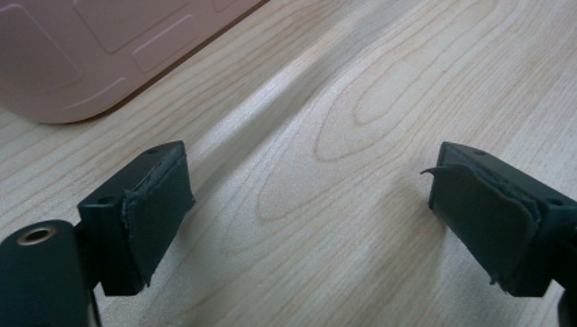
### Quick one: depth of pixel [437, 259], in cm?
About 9.5 cm

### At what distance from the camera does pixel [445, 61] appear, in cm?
About 12.9 cm

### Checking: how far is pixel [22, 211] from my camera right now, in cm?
About 10.0 cm

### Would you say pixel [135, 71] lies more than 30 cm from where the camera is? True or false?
False

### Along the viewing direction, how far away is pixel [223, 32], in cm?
About 13.4 cm

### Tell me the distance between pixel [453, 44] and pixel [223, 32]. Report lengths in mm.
About 105 mm

